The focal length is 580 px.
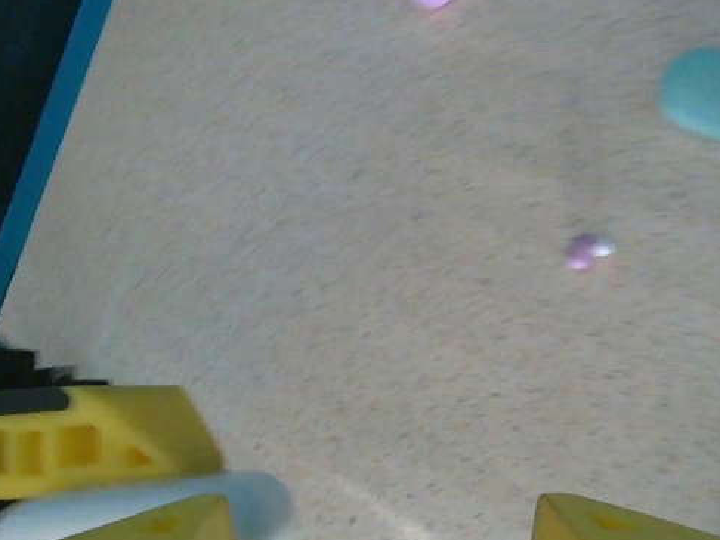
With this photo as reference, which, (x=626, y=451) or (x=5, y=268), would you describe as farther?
(x=5, y=268)

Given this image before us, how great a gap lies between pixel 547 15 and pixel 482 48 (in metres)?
0.047

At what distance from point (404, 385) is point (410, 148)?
17.3 centimetres

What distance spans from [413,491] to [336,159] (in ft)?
0.843

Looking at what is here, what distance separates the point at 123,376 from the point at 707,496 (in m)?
0.479

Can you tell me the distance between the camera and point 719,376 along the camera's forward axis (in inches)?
12.05

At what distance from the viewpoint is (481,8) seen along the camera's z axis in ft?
1.392

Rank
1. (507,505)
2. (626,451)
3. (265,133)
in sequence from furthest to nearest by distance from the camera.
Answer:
1. (265,133)
2. (507,505)
3. (626,451)

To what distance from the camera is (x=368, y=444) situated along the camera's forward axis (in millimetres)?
403

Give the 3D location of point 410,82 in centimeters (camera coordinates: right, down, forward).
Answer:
(3.8, -14.1, 44.3)

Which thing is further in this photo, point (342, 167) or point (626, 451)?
point (342, 167)

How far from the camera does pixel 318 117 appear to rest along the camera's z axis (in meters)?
0.481

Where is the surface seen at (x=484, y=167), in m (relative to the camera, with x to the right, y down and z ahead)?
(0.085, -0.069, 0.400)

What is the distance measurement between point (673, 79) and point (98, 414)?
33.7 centimetres

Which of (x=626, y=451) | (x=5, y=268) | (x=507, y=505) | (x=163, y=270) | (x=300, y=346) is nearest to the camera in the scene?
(x=626, y=451)

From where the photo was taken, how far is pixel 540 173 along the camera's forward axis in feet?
1.244

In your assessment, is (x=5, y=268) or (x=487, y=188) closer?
(x=487, y=188)

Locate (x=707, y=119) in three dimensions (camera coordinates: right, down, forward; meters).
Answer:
(0.191, -0.083, 0.317)

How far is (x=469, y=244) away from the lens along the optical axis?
39.5 centimetres

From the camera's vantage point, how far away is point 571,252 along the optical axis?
0.349 metres

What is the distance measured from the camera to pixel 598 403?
0.334m

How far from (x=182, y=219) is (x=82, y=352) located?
177 millimetres

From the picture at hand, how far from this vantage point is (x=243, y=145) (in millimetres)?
519
